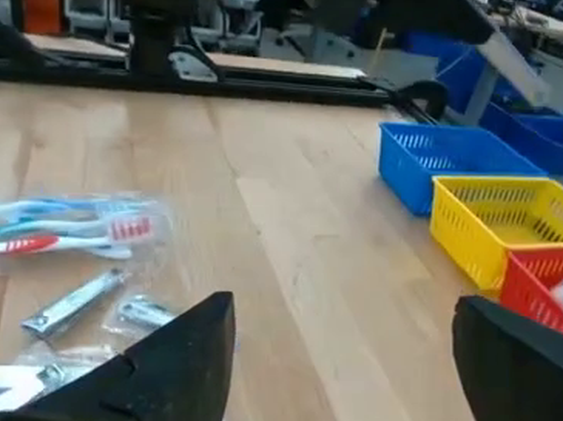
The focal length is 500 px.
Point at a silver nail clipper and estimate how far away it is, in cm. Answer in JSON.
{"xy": [54, 318], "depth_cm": 29.6}
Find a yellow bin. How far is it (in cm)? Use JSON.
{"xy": [500, 215], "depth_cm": 51.3}
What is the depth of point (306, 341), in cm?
33.8
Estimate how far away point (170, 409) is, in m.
0.067
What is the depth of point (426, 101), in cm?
77.6
